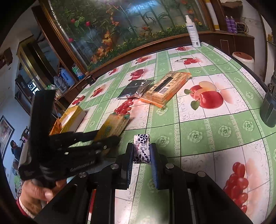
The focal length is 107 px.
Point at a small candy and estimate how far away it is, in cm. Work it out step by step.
Pixel: (141, 150)
Opposite edges: (142, 133), (142, 163)
Size in pixels = 163 - 133 = 30 px
Physical size ≈ 3.5 cm
Distance from the camera = focal length * physical size / size in pixels = 107 * 3.5 / 30 = 12.5 cm
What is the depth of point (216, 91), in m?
0.173
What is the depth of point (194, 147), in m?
0.131
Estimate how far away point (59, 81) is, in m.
1.320
